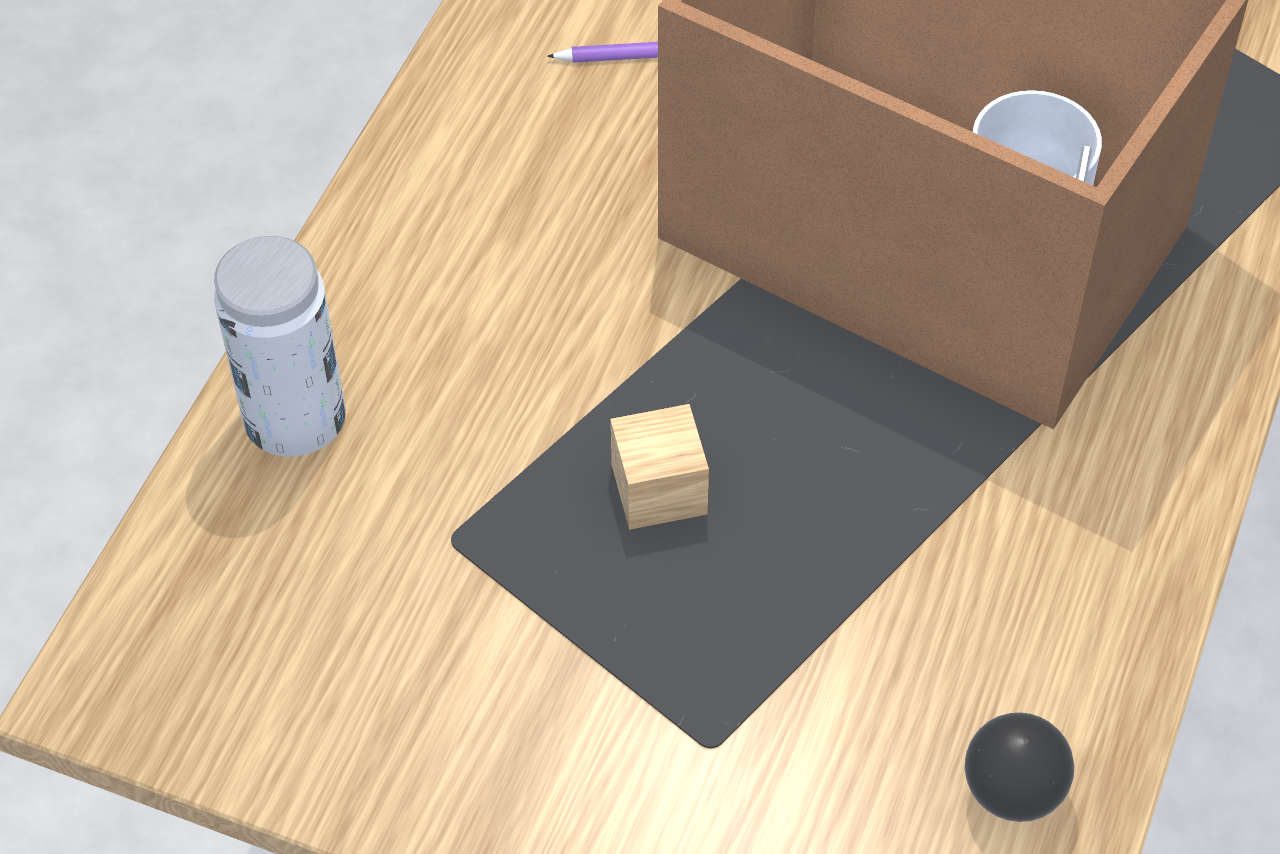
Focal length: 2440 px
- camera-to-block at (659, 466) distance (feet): 4.9
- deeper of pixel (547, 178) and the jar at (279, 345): pixel (547, 178)
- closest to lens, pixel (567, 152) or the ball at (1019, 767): ball at (1019, 767)
